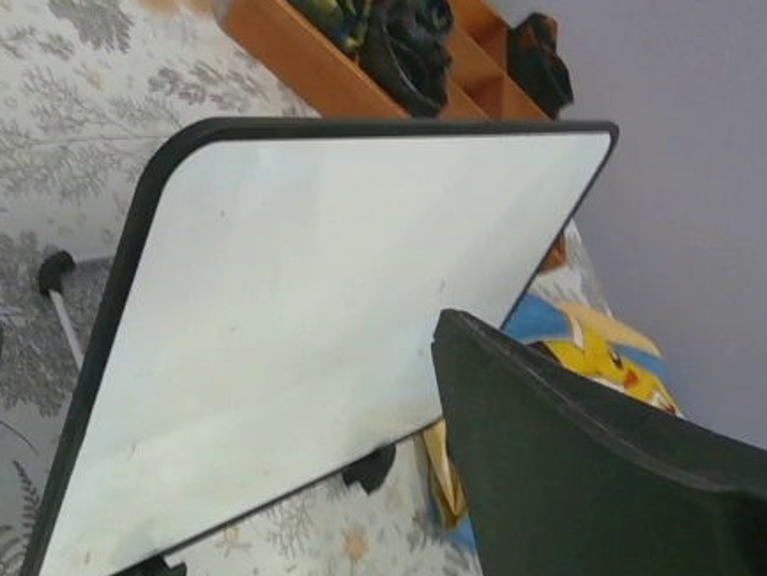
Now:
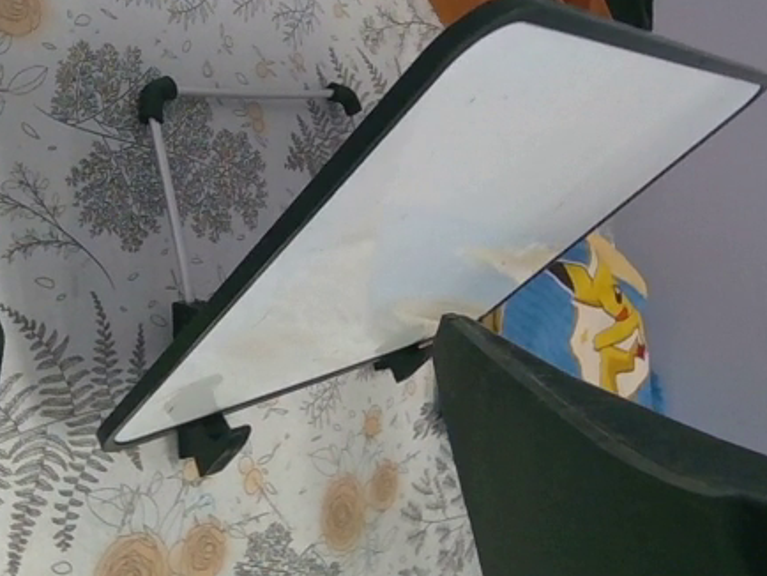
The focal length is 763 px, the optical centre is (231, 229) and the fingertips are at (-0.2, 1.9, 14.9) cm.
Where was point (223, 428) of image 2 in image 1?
[160, 570]
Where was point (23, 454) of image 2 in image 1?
out of view
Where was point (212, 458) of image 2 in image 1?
out of view
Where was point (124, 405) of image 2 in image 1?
[30, 561]
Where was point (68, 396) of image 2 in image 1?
out of view
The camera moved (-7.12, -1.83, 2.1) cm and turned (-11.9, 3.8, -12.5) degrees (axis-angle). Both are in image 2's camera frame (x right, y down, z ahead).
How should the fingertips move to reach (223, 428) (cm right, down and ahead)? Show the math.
Same point in image 1: (160, 570)
Lens distortion: small
With the camera's turn undone = (160, 570) rotated by (11.9, -3.8, 12.5) degrees = (63, 370)
Disparity in x = 63 - 223 = -160 px
Pixels from centre = 63 - 231 = -168 px
Depth = (focal length * move right - pixels from centre * move ahead) / disparity = (763 * (-7.12) - (-168) * 2.1) / (-160) = (-5432.56 - (-352.8)) / (-160) = -5079.76 / (-160) = 31.7 cm
Right of the camera = (x - centre x) * depth / focal length = (223 - 231) * 31.7 / 763 = -0.3 cm
Down from the camera = (y - centre y) * depth / focal length = (428 - 229) * 31.7 / 763 = 8.3 cm
From the fingertips = (right, down, depth) - fingertips = (-0.3, 8.3, 31.7) - (-0.2, 1.9, 14.9) = (-0.1, 6.4, 16.8) cm
Would the fingertips close on that exact spot? no
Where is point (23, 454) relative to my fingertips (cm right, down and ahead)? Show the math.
Same point in image 1: out of view, so can't triangulate
Depth ~ 28.1 cm
Right of the camera = (x - centre x) * depth / focal length = (23 - 231) * 28.1 / 763 = -7.7 cm
Down from the camera = (y - centre y) * depth / focal length = (454 - 229) * 28.1 / 763 = 8.3 cm
From the fingertips = (right, down, depth) - fingertips = (-7.7, 8.3, 28.1) - (-0.2, 1.9, 14.9) = (-7.5, 6.4, 13.2) cm
Would the fingertips close on that exact spot? no
